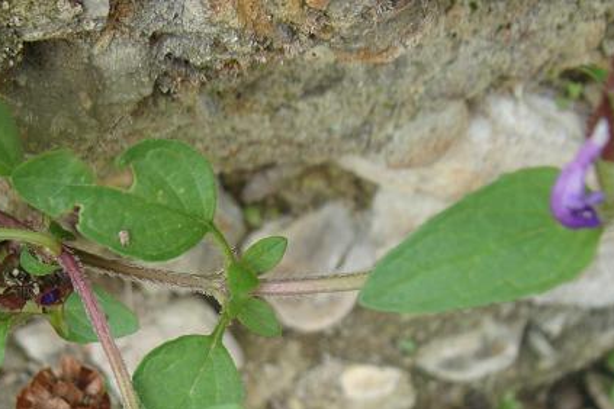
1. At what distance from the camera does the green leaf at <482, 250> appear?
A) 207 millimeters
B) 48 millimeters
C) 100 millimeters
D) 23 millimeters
A
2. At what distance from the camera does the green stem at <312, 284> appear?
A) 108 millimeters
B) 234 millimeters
B
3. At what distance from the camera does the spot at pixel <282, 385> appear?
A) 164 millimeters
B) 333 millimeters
B
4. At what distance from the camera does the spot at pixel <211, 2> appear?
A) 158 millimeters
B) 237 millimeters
B
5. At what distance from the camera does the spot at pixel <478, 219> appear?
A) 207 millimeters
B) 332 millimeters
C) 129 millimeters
A
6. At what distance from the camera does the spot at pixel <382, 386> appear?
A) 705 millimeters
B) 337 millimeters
B
